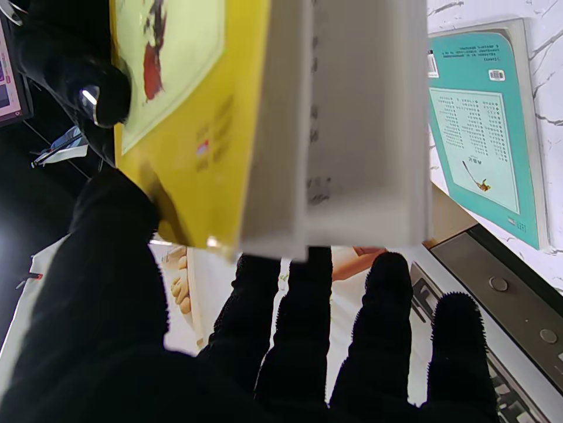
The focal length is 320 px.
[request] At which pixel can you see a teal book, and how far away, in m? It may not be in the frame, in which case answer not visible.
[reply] (482, 133), 0.30 metres
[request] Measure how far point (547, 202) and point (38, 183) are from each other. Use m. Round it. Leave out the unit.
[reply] 4.22
